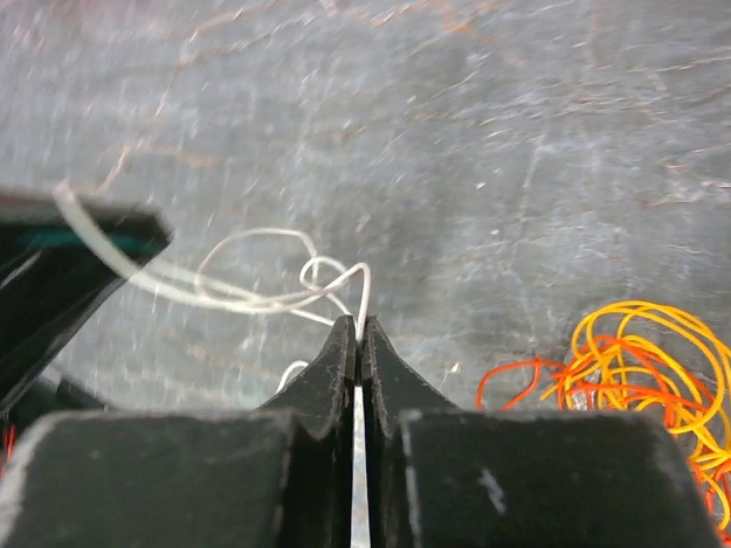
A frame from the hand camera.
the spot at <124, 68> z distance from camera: 32.4 centimetres
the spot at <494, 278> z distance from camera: 23.4 centimetres
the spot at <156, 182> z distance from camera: 30.9 centimetres
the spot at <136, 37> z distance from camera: 32.2 centimetres
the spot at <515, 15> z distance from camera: 23.6 centimetres
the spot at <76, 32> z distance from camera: 34.2 centimetres
